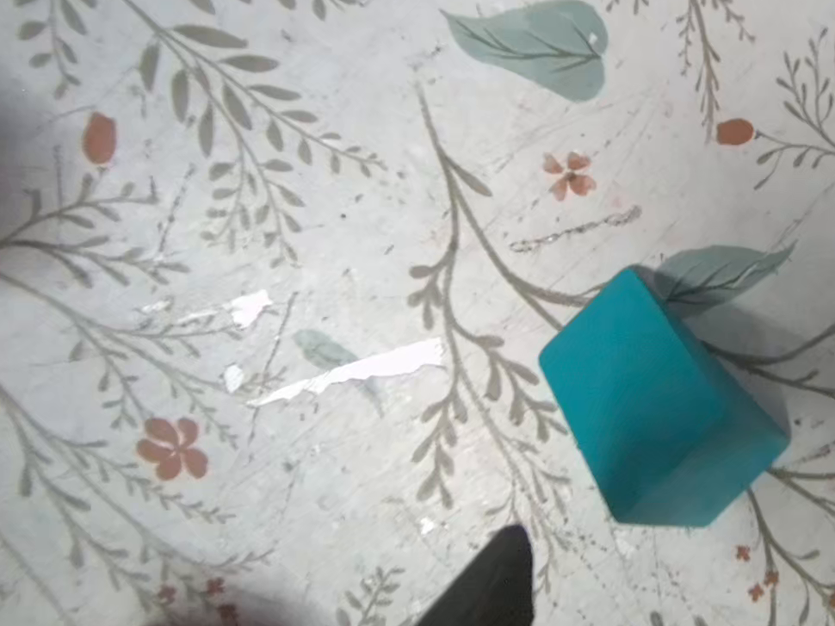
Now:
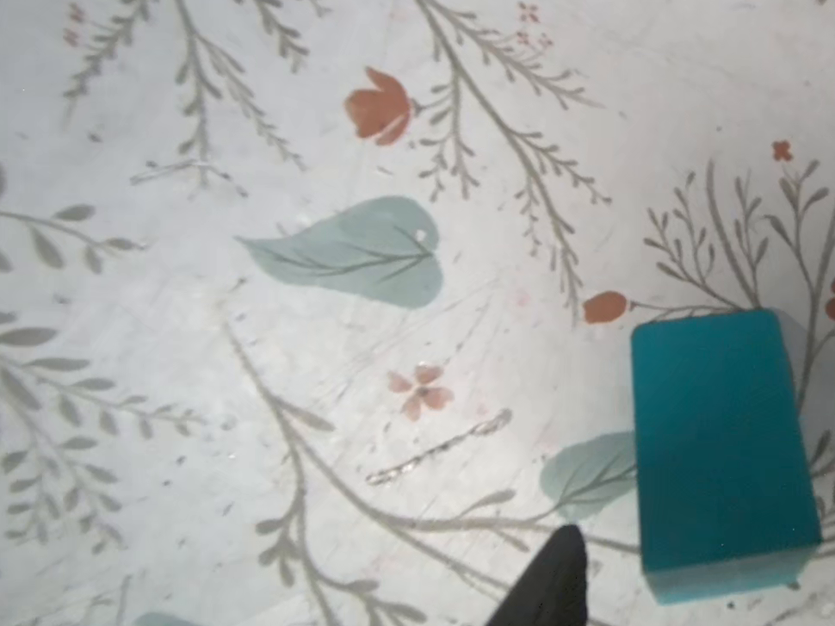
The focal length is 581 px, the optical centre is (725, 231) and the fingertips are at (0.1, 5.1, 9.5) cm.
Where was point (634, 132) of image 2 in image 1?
out of view
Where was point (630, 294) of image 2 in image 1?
[757, 125]
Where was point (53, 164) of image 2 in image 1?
out of view
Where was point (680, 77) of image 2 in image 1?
out of view
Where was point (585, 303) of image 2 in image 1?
[718, 125]
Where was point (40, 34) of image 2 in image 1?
out of view
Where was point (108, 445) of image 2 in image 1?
[301, 172]
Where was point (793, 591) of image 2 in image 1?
out of view
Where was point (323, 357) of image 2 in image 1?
[493, 130]
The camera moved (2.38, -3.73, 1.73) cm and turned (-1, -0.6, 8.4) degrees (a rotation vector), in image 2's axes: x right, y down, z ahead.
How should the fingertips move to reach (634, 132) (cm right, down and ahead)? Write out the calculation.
Match in image 1: out of view, so can't triangulate
Estimated depth ≈ 11.0 cm
Right of the camera ≈ -1.7 cm
Down from the camera ≈ -1.7 cm
Offset = (right, down, depth) - fingertips = (-1.7, -1.7, 11.0) - (0.1, 5.1, 9.5) = (-1.8, -6.8, 1.5) cm
Is that point where the fingertips would close? no
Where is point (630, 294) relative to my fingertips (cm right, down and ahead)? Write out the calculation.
Match in image 1: (757, 125)
Lens distortion: small
With the camera's turn undone = (757, 125) rotated by (1, 0.6, -8.4) degrees = (747, 110)
Shift in y = 110 - 294 = -184 px
Pixels from centre = 110 - 231 = -121 px
Depth = (focal length · move down - pixels from centre · move ahead) / shift = (581 · (-3.73) - (-121) · 1.73) / (-184) = (-2167.13 - (-209.33)) / (-184) = -1957.8 / (-184) = 10.6 cm
Right of the camera = (x - centre x) · depth / focal length = (630 - 725) · 10.6 / 581 = -1.7 cm
Down from the camera = (y - centre y) · depth / focal length = (294 - 231) · 10.6 / 581 = 1.1 cm
Offset = (right, down, depth) - fingertips = (-1.7, 1.1, 10.6) - (0.1, 5.1, 9.5) = (-1.8, -4.0, 1.1) cm
Is that point where the fingertips would close? no
